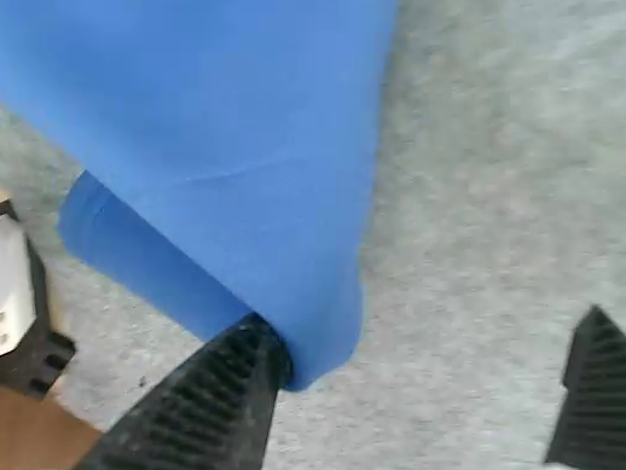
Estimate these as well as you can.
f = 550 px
**How far is the spot at pixel (x=91, y=428) from where the picture was taken?**
27.9 cm

**How much more remote from the camera is the spot at pixel (x=336, y=433) than the spot at pixel (x=451, y=170)?**
5.8 cm

**camera to the spot at pixel (x=574, y=222) longer than camera to the spot at pixel (x=102, y=451)? (yes/no)**
yes

**What distance separates the spot at pixel (x=54, y=220) from the camera?**
23.0 cm

**Along the viewing direction, how far away is the spot at pixel (x=608, y=146)?**
23.4 cm

